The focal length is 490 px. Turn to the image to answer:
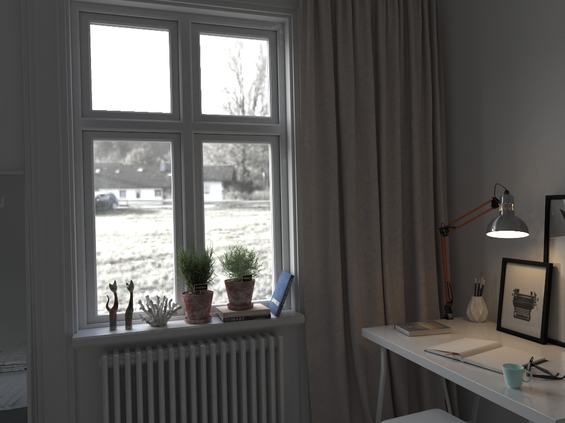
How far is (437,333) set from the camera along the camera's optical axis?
221 cm

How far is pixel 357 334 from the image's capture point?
8.03ft

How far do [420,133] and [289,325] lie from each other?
4.08 ft

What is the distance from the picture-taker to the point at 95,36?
92.2 inches

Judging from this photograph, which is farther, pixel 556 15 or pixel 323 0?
pixel 323 0

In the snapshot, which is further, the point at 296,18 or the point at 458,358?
the point at 296,18

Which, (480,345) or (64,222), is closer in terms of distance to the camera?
(480,345)

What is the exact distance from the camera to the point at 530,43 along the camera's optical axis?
2.19 meters

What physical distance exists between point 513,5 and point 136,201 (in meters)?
2.02

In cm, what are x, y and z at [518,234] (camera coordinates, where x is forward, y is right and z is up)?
(211, 102, -11)

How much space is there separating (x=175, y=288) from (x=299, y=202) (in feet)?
2.49

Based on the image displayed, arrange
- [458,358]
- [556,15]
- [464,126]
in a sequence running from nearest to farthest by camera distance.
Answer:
[458,358] < [556,15] < [464,126]

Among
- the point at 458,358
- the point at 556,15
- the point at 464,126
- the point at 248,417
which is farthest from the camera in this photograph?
the point at 464,126

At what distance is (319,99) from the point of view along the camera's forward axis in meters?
2.50

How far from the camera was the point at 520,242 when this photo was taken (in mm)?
2275

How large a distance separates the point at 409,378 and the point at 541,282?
937 mm

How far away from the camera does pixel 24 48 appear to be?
211 centimetres

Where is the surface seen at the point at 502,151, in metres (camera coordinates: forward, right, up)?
(2.36, 1.07, 0.28)

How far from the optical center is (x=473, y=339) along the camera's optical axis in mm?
2044

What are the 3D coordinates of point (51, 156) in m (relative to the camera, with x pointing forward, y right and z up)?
(2.15, -1.01, 0.23)

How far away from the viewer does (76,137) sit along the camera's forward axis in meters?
2.27

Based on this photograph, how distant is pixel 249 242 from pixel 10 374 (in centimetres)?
122

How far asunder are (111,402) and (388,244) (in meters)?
1.54
